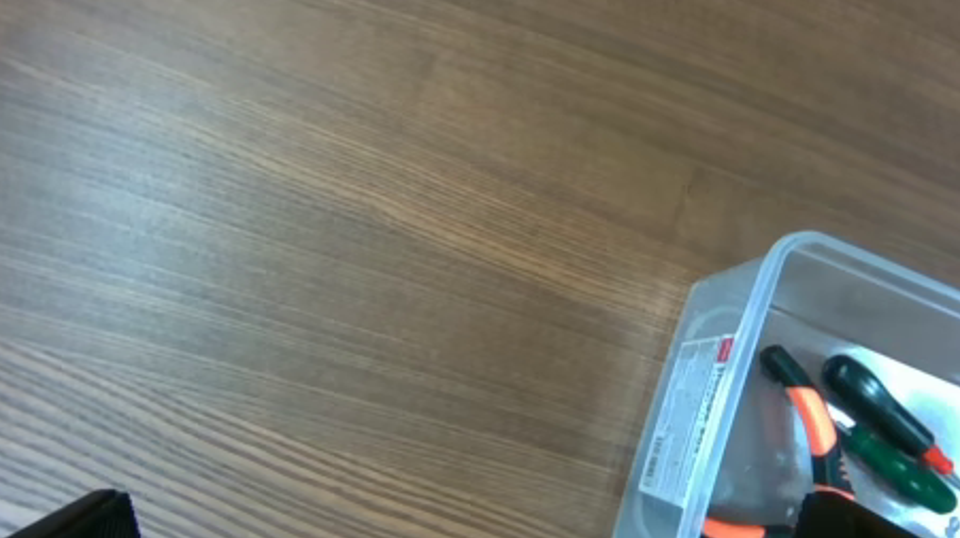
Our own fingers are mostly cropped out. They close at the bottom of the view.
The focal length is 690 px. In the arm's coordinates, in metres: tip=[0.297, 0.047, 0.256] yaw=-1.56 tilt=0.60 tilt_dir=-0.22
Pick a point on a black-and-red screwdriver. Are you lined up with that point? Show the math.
Black-and-red screwdriver: at (865, 396)
Spot straight below the gripper: (388, 410)
Error right in the image ≈ 0.264 m
Error up in the image ≈ 0.009 m
Image right, in the arm's axes = (cos(yaw), sin(yaw)) = (cos(-1.56), sin(-1.56)) = (0.011, -1.000)
Image up, in the arm's axes = (-sin(yaw), cos(yaw)) = (1.000, 0.011)
Move = error right · image right + error up · image up = 0.264 · (0.011, -1.000) + 0.009 · (1.000, 0.011) = (0.012, -0.264) m
Goal = tip + move = (0.297, 0.047) + (0.012, -0.264) = (0.309, -0.217) m
Length of the move = √(0.012² + (-0.264)²) = 0.264 m
Lined up (within 0.02 m)? 0.264 ≥ 0.02, so no
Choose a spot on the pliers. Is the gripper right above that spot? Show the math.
Pliers: at (741, 536)
Spot straight below the gripper: (388, 410)
Error right in the image ≈ 0.186 m
Error up in the image ≈ -0.064 m
Image right, in the arm's axes = (cos(yaw), sin(yaw)) = (cos(-1.56), sin(-1.56)) = (0.011, -1.000)
Image up, in the arm's axes = (-sin(yaw), cos(yaw)) = (1.000, 0.011)
Move = error right · image right + error up · image up = 0.186 · (0.011, -1.000) + (-0.064) · (1.000, 0.011) = (-0.062, -0.187) m
Goal = tip + move = (0.297, 0.047) + (-0.062, -0.187) = (0.235, -0.140) m
Length of the move = √((-0.062)² + (-0.187)²) = 0.197 m
Lined up (within 0.02 m)? 0.197 ≥ 0.02, so no
